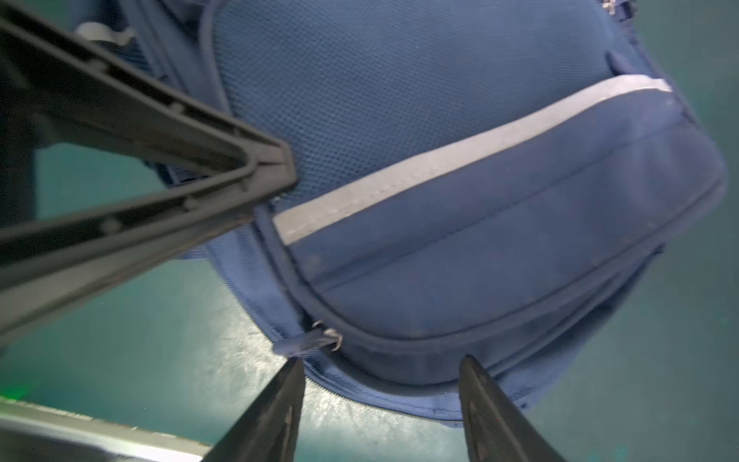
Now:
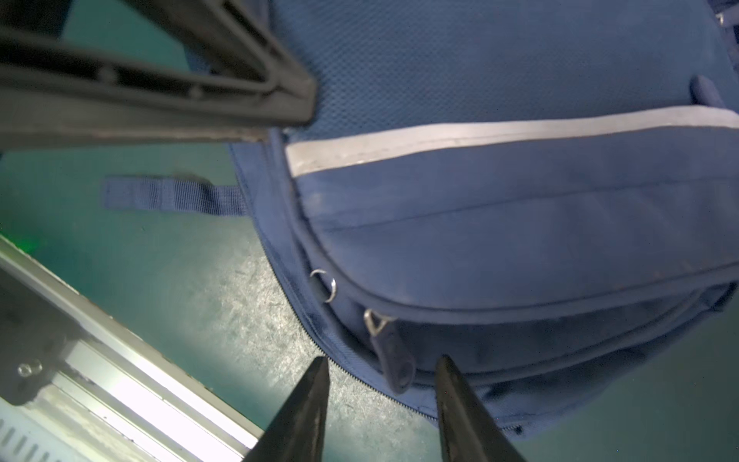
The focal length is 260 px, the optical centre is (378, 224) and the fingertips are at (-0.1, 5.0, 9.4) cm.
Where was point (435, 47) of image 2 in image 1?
[387, 83]
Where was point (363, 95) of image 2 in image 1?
[334, 144]
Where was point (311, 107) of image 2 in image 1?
[292, 170]
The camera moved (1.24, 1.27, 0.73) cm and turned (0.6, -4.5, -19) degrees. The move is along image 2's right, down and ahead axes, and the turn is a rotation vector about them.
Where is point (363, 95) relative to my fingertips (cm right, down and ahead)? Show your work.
Match in image 1: (334, 144)
Lens distortion: small
Without the rotation = (334, 144) rotated by (-0.6, 4.5, 19) degrees = (382, 141)
Parallax in y = 141 - 95 = 46 px
Pixels from centre = 141 - 224 = -83 px
Depth = (focal length * move down - pixels from centre * move ahead) / parallax = (260 * 1.27 - (-83) * 0.73) / 46 = (330.2 - (-60.59)) / 46 = 390.79 / 46 = 8.5 cm
Right of the camera ≈ -0.5 cm
Down from the camera ≈ -4.0 cm
Offset = (right, down, depth) - fingertips = (-0.5, -4.0, 8.5) - (-0.1, 5.0, 9.4) = (-0.4, -9.0, -0.9) cm
Would closing now pinch that exact spot? no
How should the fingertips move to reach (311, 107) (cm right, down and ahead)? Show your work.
Match in image 1: (292, 170)
Lens distortion: small
Without the rotation = (292, 170) rotated by (-0.6, 4.5, 19) degrees = (335, 153)
Parallax in y = 153 - 107 = 46 px
Pixels from centre = 153 - 224 = -71 px
Depth = (focal length * move down - pixels from centre * move ahead) / parallax = (260 * 1.27 - (-71) * 0.73) / 46 = (330.2 - (-51.83)) / 46 = 382.03 / 46 = 8.3 cm
Right of the camera ≈ -2.2 cm
Down from the camera ≈ -3.5 cm
Offset = (right, down, depth) - fingertips = (-2.2, -3.5, 8.3) - (-0.1, 5.0, 9.4) = (-2.1, -8.5, -1.1) cm
Would closing now pinch that exact spot? no
